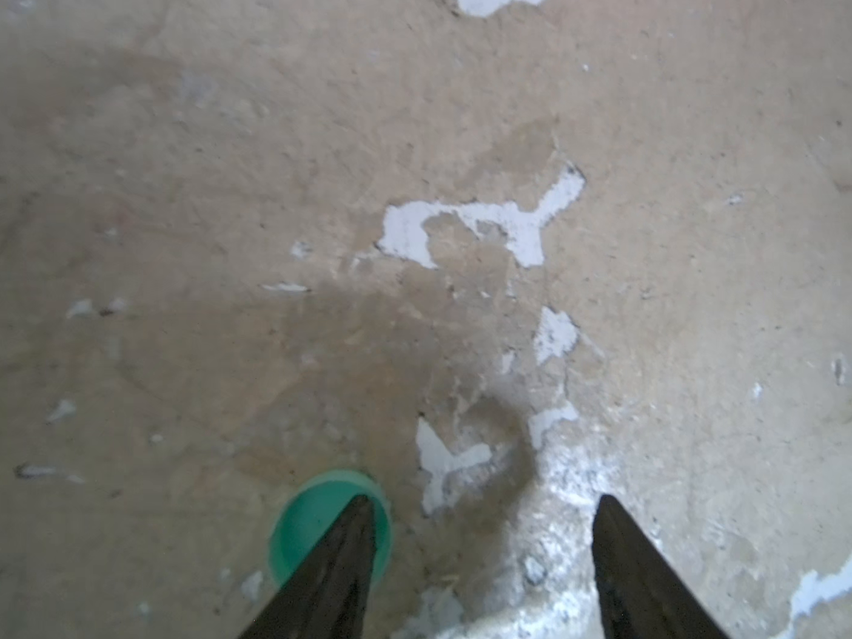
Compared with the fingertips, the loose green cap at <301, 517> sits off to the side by 4.3 cm to the left.
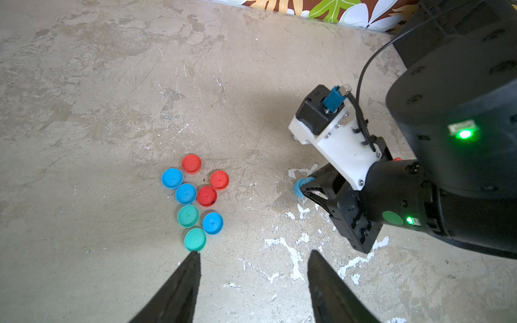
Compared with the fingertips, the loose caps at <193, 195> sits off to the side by 8.3 cm to the left.
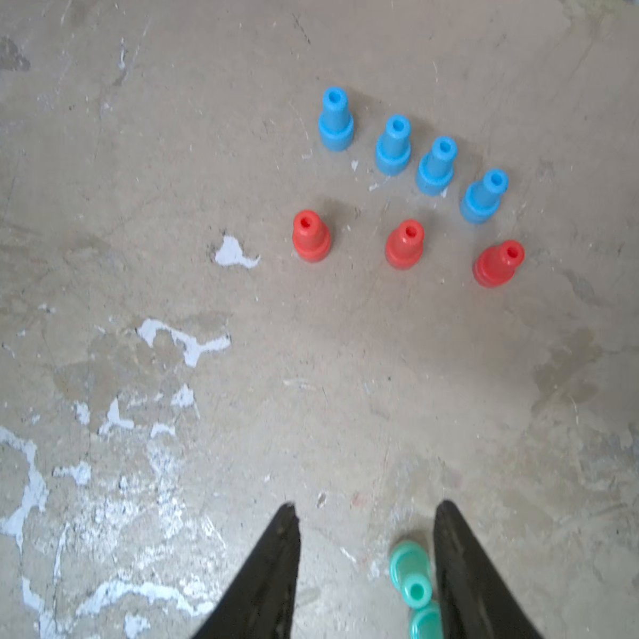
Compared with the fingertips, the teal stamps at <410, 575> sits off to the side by 2.5 cm to the right.
